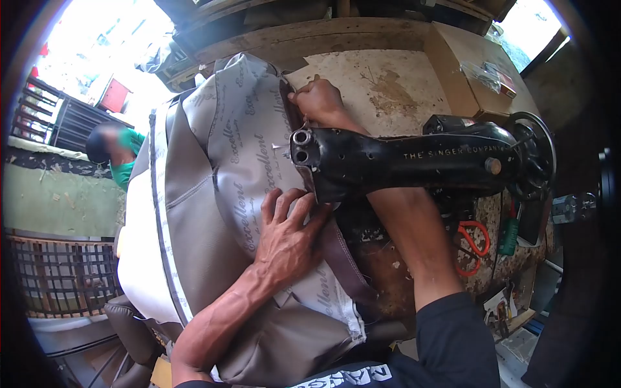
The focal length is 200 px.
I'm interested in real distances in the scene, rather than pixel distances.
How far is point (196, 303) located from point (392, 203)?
35.9 cm

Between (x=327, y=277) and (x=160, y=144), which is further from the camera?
(x=160, y=144)

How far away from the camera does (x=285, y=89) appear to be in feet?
1.105

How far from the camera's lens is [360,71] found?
35.6 centimetres

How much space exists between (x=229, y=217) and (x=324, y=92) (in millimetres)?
249

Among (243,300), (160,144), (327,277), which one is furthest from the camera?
(160,144)

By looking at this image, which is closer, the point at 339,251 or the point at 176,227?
the point at 339,251

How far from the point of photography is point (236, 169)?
323 millimetres

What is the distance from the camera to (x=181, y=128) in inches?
11.32

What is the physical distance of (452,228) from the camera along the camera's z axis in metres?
0.288

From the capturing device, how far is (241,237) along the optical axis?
0.982 feet

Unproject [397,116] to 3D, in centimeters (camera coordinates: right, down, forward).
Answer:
(17.2, -16.0, 33.2)

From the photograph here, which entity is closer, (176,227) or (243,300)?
(243,300)

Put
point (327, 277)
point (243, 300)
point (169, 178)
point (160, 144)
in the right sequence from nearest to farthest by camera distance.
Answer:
point (243, 300)
point (327, 277)
point (169, 178)
point (160, 144)

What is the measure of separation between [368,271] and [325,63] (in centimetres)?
43.8

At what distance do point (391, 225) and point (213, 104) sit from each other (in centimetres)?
31.7

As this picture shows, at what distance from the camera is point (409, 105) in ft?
1.086

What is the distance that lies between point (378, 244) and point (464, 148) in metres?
0.214

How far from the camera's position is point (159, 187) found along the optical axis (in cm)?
35.1

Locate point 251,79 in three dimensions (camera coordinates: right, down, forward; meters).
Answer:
(-0.104, -0.217, 0.305)

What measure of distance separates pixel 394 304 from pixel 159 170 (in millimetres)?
554

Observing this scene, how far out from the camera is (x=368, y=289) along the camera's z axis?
253 mm

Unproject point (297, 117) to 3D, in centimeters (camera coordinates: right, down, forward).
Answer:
(-2.0, -14.4, 33.1)
